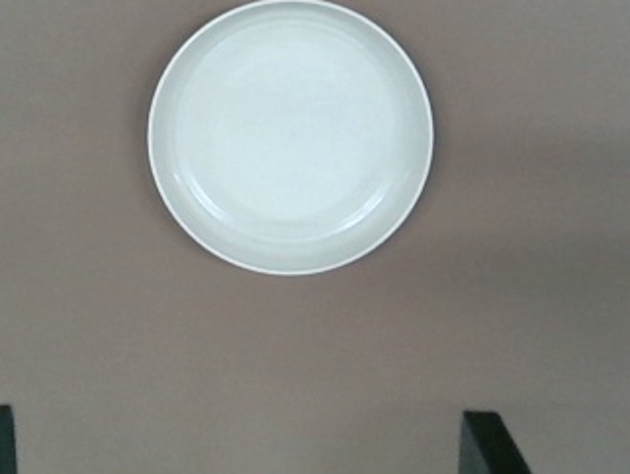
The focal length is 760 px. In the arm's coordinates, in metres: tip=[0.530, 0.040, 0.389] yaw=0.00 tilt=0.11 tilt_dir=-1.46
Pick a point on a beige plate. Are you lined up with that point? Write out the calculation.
Beige plate: at (290, 136)
Where the gripper would land: (267, 116)
Error right in the picture ~ 0.016 m
Error up in the picture ~ -0.015 m
Picture right, in the arm's axes = (cos(yaw), sin(yaw)) = (cos(0.00), sin(0.00)) = (1.000, 0.000)
Picture up, in the arm's axes = (-sin(yaw), cos(yaw)) = (0.000, 1.000)
Move = error right * picture right + error up * picture up = 0.016 * (1.000, 0.000) + (-0.015) * (0.000, 1.000) = (0.016, -0.015) m
Goal = tip + move = (0.530, 0.040) + (0.016, -0.015) = (0.546, 0.025) m
Distance to move = sqrt(0.016**2 + (-0.015)**2) = 0.022 m
Lined up (within 0.02 m)? 0.022 >= 0.02, so no
